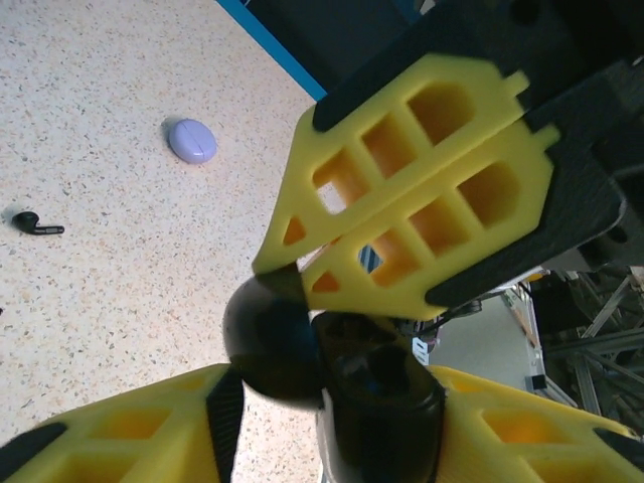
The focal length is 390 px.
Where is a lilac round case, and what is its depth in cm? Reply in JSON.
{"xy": [193, 143], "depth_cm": 40.1}
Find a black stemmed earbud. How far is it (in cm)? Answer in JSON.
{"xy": [25, 220], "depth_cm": 27.5}
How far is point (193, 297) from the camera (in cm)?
35.7
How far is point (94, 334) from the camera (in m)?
0.29
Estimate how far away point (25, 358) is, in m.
0.26
